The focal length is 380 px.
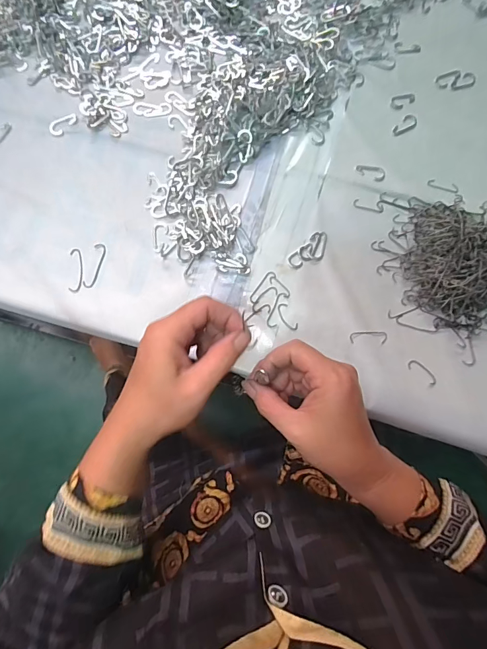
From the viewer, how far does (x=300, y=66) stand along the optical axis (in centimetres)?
46.6

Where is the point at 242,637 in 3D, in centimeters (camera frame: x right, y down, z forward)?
(-0.1, 17.3, 21.3)

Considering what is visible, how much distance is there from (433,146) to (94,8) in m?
0.49

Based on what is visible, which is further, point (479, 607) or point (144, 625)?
point (144, 625)

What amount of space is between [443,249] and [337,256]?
0.382 feet

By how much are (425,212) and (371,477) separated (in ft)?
1.08

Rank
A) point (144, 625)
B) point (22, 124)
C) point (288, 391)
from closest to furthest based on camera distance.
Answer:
point (144, 625), point (288, 391), point (22, 124)

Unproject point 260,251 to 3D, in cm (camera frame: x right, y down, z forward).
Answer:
(1.9, -8.6, 44.2)

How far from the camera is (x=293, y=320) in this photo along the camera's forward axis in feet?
1.40

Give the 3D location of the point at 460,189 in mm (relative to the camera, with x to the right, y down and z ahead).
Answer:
(265, -166, 473)

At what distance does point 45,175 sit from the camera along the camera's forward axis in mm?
446

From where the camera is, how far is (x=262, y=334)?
42.0 cm

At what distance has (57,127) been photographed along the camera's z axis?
459mm

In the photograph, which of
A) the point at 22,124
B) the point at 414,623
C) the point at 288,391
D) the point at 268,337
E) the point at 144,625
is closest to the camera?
the point at 414,623

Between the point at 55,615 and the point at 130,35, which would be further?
the point at 130,35

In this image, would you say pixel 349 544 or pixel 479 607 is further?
pixel 349 544

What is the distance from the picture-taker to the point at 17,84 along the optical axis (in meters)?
0.48

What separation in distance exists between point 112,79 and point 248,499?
52.7 cm

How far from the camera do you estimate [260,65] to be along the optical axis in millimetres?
484

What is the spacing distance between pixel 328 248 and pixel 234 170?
14.9 cm

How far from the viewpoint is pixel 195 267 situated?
0.43 metres

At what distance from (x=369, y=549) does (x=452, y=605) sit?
0.174 ft

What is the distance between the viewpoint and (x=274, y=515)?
30.8 centimetres
